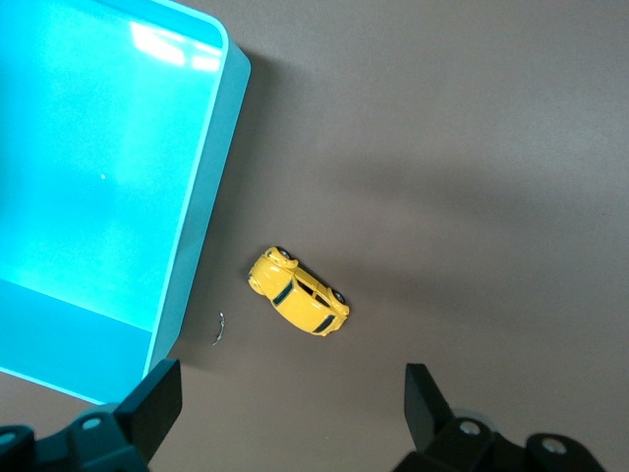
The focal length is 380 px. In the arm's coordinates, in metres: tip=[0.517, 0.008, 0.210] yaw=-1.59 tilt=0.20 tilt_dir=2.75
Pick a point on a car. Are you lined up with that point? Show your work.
Car: pixel (302, 299)
Where the gripper would land: (323, 243)
Gap right in the image ≈ -0.018 m
Gap up in the image ≈ -0.044 m
Image right, in the arm's axes = (cos(yaw), sin(yaw)) = (cos(-1.59), sin(-1.59)) = (-0.019, -1.000)
Image up, in the arm's axes = (-sin(yaw), cos(yaw)) = (1.000, -0.019)
Move = gap right × image right + gap up × image up = -0.018 × (-0.019, -1.000) + (-0.044) × (1.000, -0.019) = (-0.044, 0.019) m
New position = tip + move = (0.517, 0.008) + (-0.044, 0.019) = (0.473, 0.027) m
Distance to move = √((-0.044)² + 0.019²) = 0.048 m
Lined up (within 0.02 m)? 0.048 ≥ 0.02, so no
